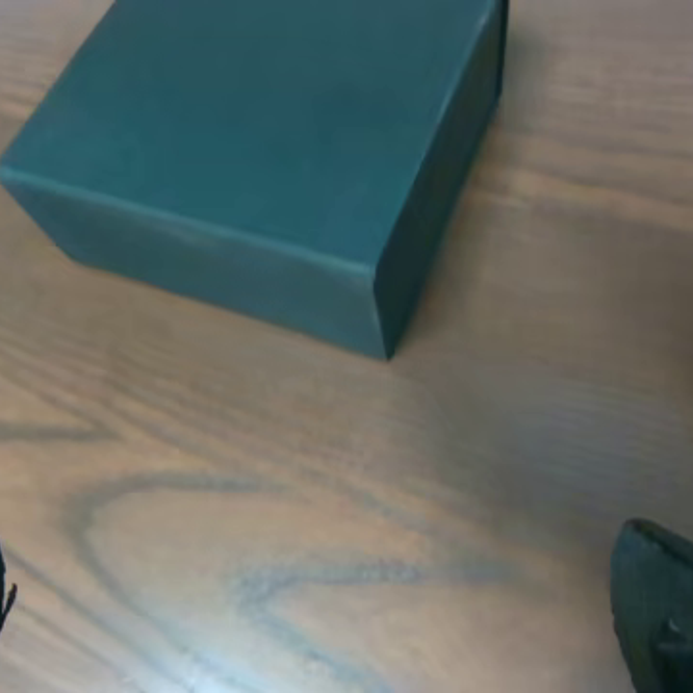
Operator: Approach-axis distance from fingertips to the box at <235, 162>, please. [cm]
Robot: 20.7
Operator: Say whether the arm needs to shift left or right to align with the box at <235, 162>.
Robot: left
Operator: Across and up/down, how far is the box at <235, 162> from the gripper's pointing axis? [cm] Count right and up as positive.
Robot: (-2.8, 3.0)
